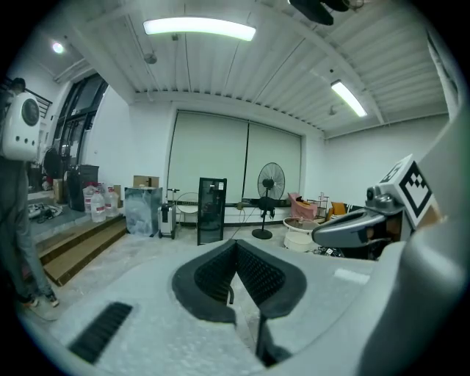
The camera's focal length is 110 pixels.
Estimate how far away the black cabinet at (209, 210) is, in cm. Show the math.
Real size ≈ 38.0 cm
Edges: (198, 210), (224, 212)
Apparent size = sqrt((224 - 198)^2 + (212 - 210)^2) = 26 px
Distance = focal length * real size / apparent size = 110 * 38.0 / 26 = 160.8 cm
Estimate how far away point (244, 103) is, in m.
2.314
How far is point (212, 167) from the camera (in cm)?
250.4
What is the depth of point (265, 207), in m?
2.489
